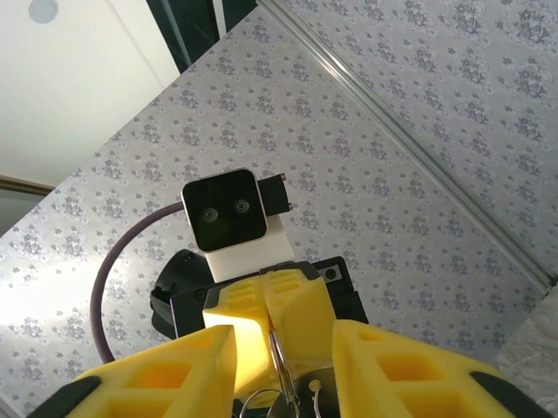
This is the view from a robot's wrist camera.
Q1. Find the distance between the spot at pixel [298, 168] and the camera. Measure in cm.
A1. 78.7 centimeters.

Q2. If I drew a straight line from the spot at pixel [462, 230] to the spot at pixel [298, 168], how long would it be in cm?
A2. 41.7 centimeters.

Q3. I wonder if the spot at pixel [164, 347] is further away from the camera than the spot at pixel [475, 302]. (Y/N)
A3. N.

